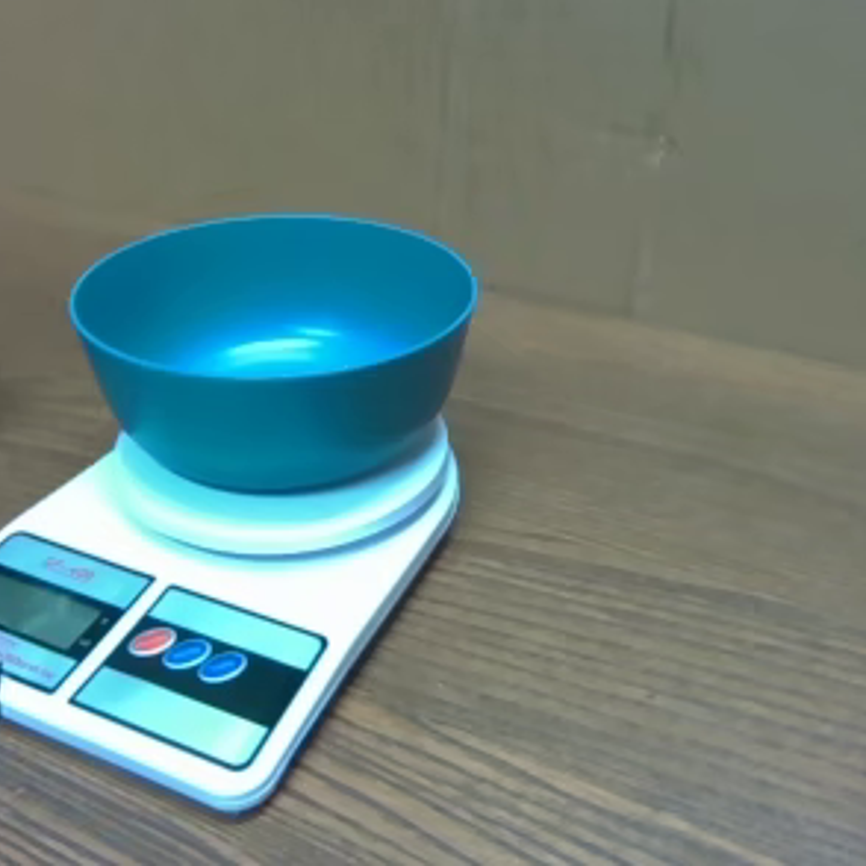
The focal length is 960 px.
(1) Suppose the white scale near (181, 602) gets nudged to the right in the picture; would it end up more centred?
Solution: yes
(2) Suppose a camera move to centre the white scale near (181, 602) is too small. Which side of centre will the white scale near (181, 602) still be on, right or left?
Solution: left
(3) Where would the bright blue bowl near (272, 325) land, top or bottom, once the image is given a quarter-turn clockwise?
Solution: top
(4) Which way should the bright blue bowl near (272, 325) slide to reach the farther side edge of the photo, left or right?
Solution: right
